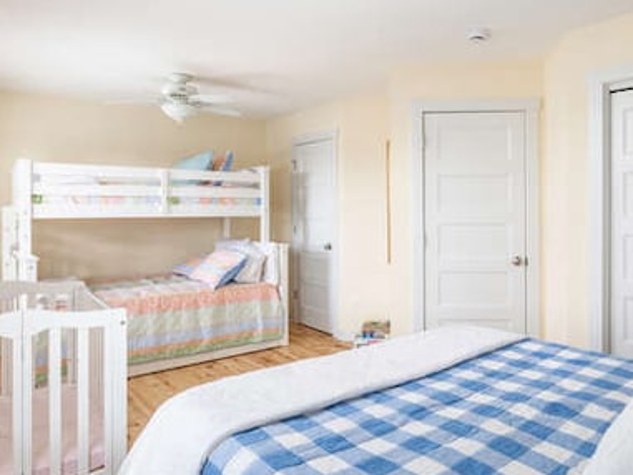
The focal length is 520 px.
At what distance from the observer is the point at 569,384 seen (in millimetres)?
1670

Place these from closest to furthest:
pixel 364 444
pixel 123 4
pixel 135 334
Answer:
1. pixel 364 444
2. pixel 123 4
3. pixel 135 334

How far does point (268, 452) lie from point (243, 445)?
9 centimetres

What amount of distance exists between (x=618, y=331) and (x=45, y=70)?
13.9 feet

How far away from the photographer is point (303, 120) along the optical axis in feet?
17.4

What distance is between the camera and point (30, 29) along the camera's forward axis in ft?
10.3

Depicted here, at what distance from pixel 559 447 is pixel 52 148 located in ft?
16.0

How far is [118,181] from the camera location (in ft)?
14.4

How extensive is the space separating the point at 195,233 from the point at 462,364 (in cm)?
412

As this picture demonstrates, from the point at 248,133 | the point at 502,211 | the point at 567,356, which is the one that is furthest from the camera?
the point at 248,133

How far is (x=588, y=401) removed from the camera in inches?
59.8

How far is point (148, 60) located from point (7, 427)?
92.7 inches

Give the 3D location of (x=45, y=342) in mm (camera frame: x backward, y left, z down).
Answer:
(-3714, 1702, 666)

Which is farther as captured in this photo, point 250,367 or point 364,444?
point 250,367

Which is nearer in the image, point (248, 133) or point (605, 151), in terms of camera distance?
point (605, 151)

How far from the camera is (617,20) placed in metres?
2.56

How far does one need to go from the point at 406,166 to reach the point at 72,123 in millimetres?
3168

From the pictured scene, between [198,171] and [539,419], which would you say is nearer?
[539,419]

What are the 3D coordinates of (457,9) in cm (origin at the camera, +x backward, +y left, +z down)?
(-255, -73, -118)

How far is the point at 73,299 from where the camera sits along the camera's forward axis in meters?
3.07

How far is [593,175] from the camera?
275 centimetres

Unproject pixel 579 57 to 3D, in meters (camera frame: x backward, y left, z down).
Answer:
(-2.80, -1.54, -1.06)

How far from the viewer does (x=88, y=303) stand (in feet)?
9.84
